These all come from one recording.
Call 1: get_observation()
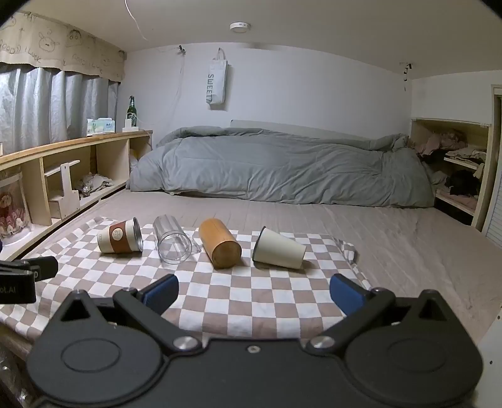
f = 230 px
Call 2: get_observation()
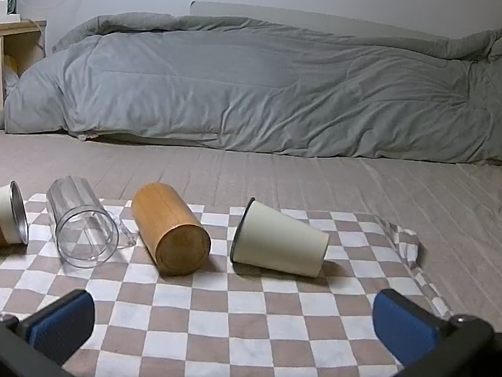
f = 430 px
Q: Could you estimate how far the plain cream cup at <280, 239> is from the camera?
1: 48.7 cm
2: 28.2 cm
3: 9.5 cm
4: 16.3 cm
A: 1: 48.7 cm
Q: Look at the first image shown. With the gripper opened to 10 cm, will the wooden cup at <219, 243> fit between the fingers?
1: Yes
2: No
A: 1: Yes
